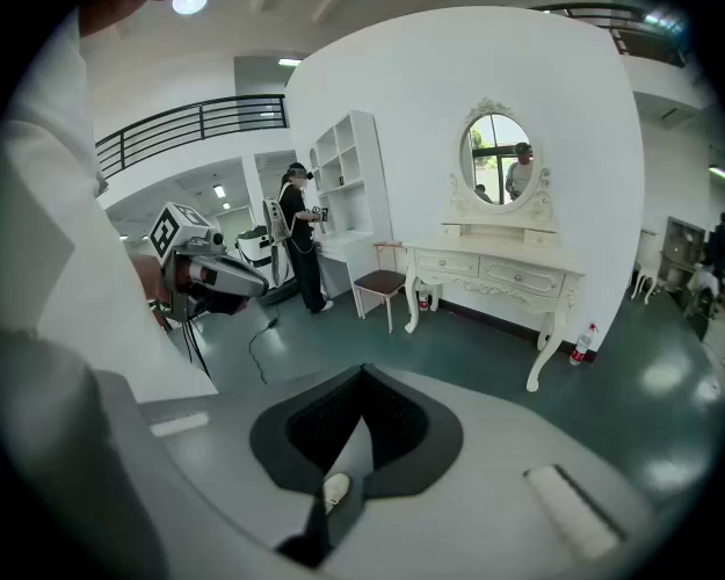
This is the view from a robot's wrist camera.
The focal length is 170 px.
Q: Find the depth of the spot at (342,217).
A: 2.22 meters.
Q: Measured from the camera, is the spot at (472,220) farther than the spot at (284,197)?
A: Nope.
Q: At what distance from the camera does the spot at (408,196) appear?
A: 1.47 meters.
Q: Where along the depth axis is the spot at (488,210), counting from the camera?
A: 0.97 meters.
Q: What's the camera's distance to the spot at (425,193)?
A: 1.34 meters.
Q: How far back from the lens is the spot at (435,198)?
A: 1.29 meters.
